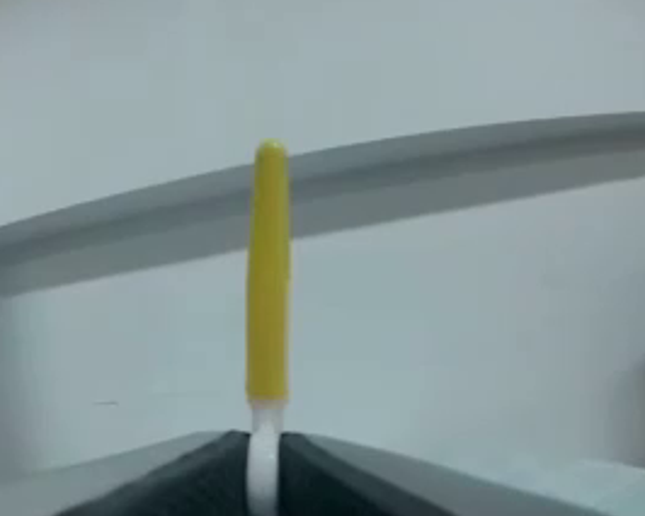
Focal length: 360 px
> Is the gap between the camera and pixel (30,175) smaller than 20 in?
no
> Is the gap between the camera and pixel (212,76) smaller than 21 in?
no
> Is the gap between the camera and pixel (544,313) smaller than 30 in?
no
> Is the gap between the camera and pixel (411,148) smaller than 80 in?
yes
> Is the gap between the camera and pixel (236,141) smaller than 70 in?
yes
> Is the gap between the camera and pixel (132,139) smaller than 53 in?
yes
